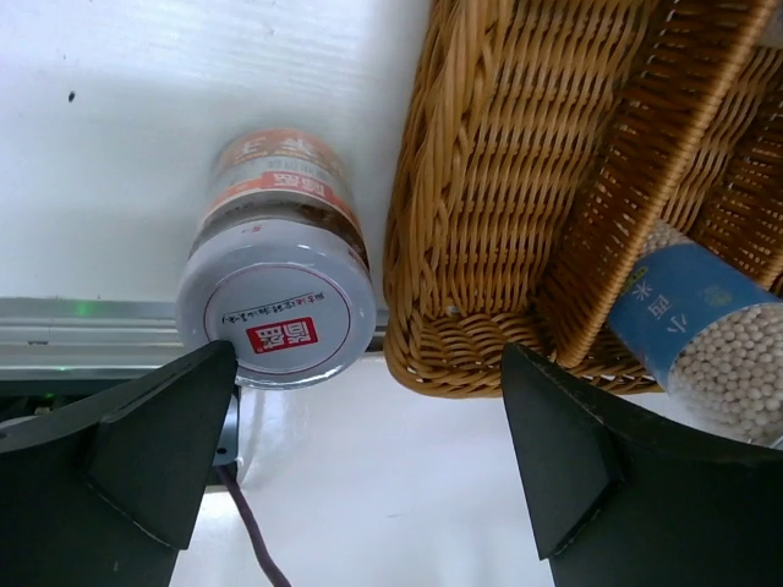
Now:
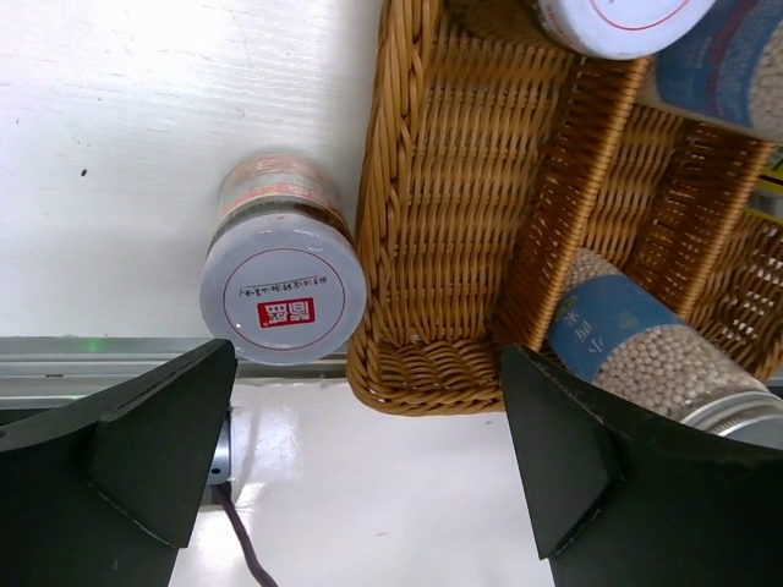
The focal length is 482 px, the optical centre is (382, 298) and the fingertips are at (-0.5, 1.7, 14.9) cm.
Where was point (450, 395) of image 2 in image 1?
[495, 376]
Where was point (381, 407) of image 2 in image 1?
[419, 388]
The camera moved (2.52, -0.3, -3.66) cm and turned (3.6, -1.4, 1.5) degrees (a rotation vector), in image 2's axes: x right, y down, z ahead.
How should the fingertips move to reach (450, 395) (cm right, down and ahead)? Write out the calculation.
Same point in image 1: (495, 376)
Lens distortion: small
With the camera's turn undone = (495, 376) rotated by (-3.6, 1.4, -1.5) degrees = (511, 405)
Parallax in x = 511 - 450 = 61 px
Pixels from centre = 511 - 382 = 129 px
Depth = (focal length * move right - pixels from centre * move ahead) / parallax = (482 * 2.52 - 129 * (-3.66)) / 61 = (1214.64 - (-472.14)) / 61 = 1686.78 / 61 = 27.7 cm
Right of the camera = (x - centre x) * depth / focal length = (450 - 382) * 27.7 / 482 = 3.9 cm
Down from the camera = (y - centre y) * depth / focal length = (395 - 298) * 27.7 / 482 = 5.6 cm
From the fingertips = (right, down, depth) - fingertips = (3.9, 5.6, 27.7) - (-0.5, 1.7, 14.9) = (4.4, 3.9, 12.8) cm
Would the fingertips close on that exact spot? no
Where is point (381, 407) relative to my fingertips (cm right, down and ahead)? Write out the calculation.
Same point in image 1: (419, 388)
Lens distortion: small
With the camera's turn undone = (419, 388) rotated by (-3.6, 1.4, -1.5) degrees = (434, 419)
Parallax in x = 434 - 381 = 53 px
Pixels from centre = 434 - 382 = 52 px
Depth = (focal length * move right - pixels from centre * move ahead) / parallax = (482 * 2.52 - 52 * (-3.66)) / 53 = (1214.64 - (-190.32)) / 53 = 1404.96 / 53 = 26.5 cm
Right of the camera = (x - centre x) * depth / focal length = (381 - 382) * 26.5 / 482 = -0.1 cm
Down from the camera = (y - centre y) * depth / focal length = (407 - 298) * 26.5 / 482 = 6.0 cm
From the fingertips = (right, down, depth) - fingertips = (-0.1, 6.0, 26.5) - (-0.5, 1.7, 14.9) = (0.4, 4.3, 11.6) cm
Would the fingertips close on that exact spot? no
